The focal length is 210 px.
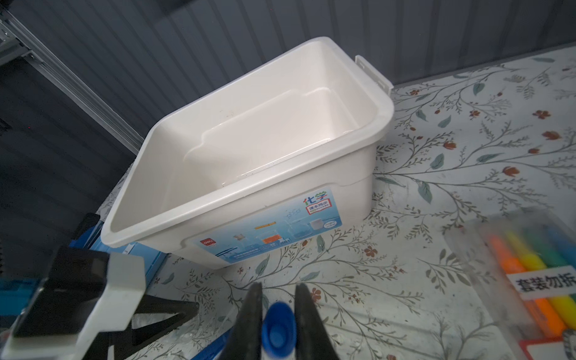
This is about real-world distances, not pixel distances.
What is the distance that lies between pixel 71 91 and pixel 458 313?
3.276 ft

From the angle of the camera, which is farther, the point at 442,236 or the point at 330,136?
the point at 330,136

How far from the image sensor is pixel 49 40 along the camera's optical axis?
525 millimetres

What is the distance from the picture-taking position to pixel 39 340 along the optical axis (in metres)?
0.096

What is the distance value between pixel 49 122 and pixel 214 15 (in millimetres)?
576

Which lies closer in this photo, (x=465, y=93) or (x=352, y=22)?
(x=465, y=93)

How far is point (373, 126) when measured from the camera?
0.170 meters

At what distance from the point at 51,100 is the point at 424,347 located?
97.4cm

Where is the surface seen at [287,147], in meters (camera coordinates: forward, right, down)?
(0.435, -0.003, -0.063)

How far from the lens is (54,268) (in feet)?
0.324

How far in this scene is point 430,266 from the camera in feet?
0.820

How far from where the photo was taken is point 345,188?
0.763 ft

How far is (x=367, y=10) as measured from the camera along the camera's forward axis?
389 millimetres

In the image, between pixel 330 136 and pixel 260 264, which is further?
pixel 330 136

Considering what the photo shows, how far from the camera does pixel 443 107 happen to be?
14.77 inches

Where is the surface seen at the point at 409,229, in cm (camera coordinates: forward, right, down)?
(28.1, 15.8, 6.1)

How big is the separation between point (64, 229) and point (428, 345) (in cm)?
87.4
